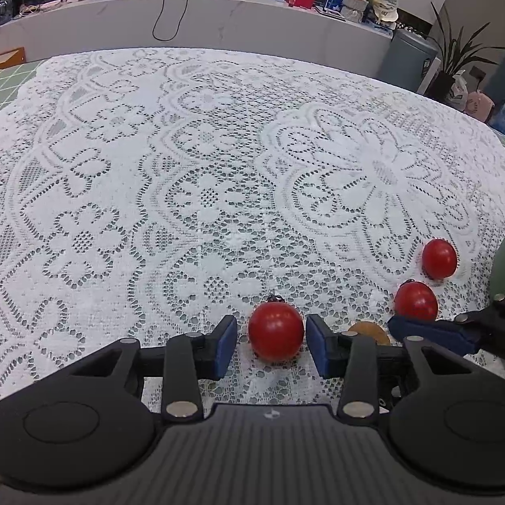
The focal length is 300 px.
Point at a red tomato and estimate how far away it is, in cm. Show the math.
Position in the image: (275, 327)
Endpoints: (254, 310), (297, 352)
Size in pixels = √((297 − 254)² + (352 − 310)²) = 60 px
Physical size ≈ 3.2 cm
Depth = focal length × physical size ÷ size in pixels = 300 × 3.2 ÷ 60 = 16.0 cm
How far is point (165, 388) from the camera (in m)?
0.068
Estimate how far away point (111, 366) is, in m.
0.082
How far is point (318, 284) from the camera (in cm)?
20.0
